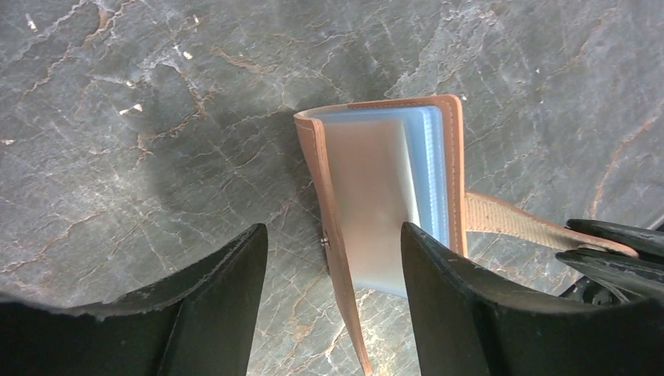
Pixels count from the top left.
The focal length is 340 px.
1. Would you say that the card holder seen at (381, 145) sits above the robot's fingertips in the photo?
Yes.
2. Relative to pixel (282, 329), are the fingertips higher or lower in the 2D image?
In the 2D image, the fingertips appear higher than pixel (282, 329).
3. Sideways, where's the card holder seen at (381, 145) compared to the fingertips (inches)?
My estimate is 0.8 inches to the right.
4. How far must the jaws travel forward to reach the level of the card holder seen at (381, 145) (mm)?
It's 19 millimeters.
